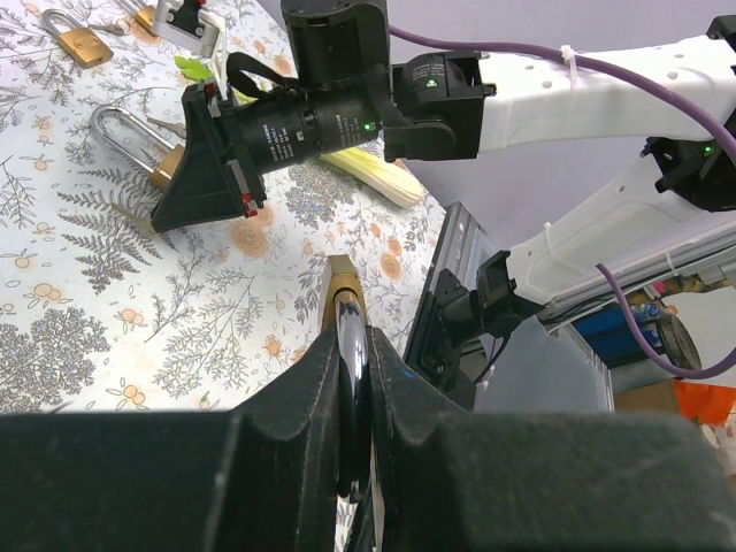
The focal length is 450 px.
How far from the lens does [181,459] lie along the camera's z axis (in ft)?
0.10

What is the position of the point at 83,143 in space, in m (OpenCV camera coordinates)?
(-0.240, -0.120, 0.389)

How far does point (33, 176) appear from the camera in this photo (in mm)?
350

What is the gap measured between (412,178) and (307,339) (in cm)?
32.4

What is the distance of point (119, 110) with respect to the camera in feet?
1.38

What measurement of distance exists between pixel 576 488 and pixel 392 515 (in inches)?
1.77

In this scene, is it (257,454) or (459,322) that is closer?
(257,454)

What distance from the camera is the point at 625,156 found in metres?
0.71

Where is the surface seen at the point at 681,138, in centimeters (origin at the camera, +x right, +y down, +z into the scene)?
(25.3, -11.1, 35.0)

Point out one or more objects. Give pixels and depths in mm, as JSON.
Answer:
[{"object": "brass padlock", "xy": [343, 293], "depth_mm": 143}, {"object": "small padlock", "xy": [78, 43], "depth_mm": 413}]

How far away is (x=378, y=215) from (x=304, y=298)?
22.0cm

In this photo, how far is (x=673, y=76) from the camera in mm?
315

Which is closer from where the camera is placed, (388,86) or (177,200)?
(388,86)

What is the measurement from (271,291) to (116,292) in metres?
0.15

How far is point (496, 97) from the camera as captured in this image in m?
0.32

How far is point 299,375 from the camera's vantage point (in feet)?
0.32

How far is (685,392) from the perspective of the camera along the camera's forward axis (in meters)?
2.05

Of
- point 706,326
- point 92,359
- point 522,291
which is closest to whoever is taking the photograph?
point 92,359
